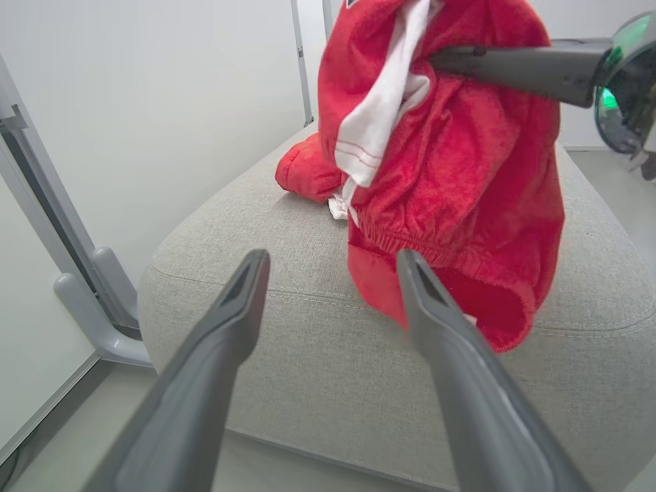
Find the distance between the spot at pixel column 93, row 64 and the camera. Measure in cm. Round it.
57 centimetres.
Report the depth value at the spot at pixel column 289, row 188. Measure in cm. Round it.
40 centimetres.
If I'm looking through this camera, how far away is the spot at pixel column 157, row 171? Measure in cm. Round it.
74 centimetres.
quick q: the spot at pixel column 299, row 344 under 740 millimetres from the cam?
Yes.
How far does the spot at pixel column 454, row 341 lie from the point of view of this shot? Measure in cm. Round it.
7 centimetres.
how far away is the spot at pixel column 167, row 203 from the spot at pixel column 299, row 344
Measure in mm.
606 millimetres.
